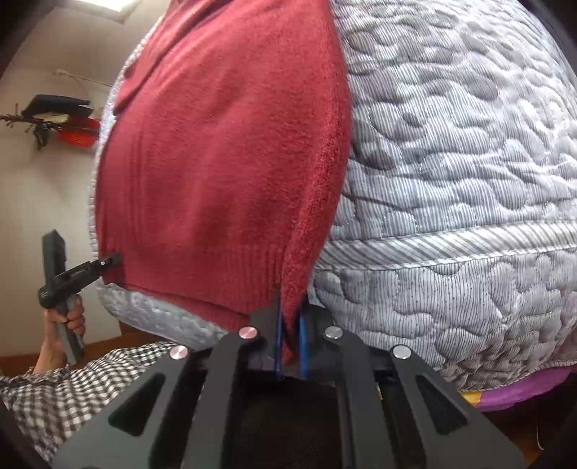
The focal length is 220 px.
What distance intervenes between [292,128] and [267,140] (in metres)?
0.02

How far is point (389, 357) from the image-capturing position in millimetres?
67

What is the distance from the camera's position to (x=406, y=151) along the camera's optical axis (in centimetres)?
11.2

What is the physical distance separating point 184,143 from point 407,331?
222 mm

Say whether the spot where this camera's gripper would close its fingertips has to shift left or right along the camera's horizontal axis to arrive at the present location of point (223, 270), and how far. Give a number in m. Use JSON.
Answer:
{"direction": "left", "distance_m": 0.050}

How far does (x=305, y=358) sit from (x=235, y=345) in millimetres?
25

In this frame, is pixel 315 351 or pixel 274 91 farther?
pixel 274 91

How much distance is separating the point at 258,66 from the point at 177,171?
0.11 m

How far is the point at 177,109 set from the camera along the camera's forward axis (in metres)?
0.16

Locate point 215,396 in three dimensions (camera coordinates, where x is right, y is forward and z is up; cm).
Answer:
(-2.1, 4.8, -4.4)

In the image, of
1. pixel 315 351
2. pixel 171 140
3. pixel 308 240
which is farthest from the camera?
pixel 171 140

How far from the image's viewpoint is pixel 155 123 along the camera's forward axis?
175 millimetres

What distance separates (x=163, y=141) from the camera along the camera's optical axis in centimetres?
16.9

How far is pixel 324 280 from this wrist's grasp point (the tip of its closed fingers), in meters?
0.03

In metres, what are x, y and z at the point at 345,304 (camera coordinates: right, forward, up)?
(0.037, 0.138, -0.043)

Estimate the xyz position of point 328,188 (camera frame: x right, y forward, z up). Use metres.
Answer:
(0.018, 0.098, 0.023)

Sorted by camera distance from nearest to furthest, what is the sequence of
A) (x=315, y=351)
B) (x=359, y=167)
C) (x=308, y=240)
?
(x=315, y=351)
(x=308, y=240)
(x=359, y=167)

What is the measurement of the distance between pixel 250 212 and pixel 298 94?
8.2 centimetres

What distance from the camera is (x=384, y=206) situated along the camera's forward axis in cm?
12.1

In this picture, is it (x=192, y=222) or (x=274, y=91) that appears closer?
(x=274, y=91)

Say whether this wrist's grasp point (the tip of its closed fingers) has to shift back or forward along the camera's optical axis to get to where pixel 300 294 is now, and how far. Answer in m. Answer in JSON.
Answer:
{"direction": "back", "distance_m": 0.033}

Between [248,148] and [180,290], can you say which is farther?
[180,290]

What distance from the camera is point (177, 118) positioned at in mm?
163

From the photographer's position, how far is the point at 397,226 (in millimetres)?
119

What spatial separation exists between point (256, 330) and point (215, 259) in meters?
0.09

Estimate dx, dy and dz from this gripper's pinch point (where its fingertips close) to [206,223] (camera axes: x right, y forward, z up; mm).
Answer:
(-62, 25, 47)

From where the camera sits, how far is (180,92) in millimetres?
162
